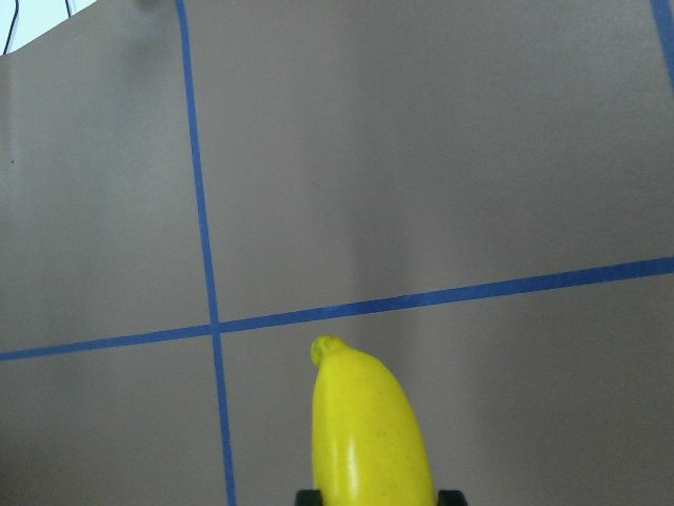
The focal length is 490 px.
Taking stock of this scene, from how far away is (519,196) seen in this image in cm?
34.4

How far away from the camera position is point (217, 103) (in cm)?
47.7

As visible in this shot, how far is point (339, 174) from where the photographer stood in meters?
0.411

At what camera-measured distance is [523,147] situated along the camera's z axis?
0.345m

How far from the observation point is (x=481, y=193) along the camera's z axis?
0.356 metres

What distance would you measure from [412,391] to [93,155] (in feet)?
1.449

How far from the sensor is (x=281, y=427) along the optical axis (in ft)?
1.376

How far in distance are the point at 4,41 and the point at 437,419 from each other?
95.6 centimetres

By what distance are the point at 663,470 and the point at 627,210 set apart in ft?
0.532

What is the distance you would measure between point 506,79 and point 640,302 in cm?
17.8

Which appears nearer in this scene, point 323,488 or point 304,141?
point 323,488

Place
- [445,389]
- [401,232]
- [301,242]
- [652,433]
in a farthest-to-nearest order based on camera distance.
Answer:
[301,242] > [401,232] > [445,389] > [652,433]

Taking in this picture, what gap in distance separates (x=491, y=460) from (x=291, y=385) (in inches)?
6.68

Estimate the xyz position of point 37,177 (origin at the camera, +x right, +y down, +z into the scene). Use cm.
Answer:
(-37.3, -9.2, 60.2)

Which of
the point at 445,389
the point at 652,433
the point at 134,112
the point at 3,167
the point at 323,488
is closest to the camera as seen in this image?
the point at 323,488

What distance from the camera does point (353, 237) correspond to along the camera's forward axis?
401 millimetres

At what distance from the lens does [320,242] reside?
414 mm

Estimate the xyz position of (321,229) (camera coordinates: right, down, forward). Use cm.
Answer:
(-1.3, -1.9, 41.5)

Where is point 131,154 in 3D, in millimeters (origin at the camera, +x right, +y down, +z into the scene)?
(-224, -105, 527)

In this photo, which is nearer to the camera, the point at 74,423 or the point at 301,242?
the point at 301,242

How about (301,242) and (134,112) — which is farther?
(134,112)

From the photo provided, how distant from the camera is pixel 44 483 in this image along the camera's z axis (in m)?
0.557

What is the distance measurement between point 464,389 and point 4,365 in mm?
572
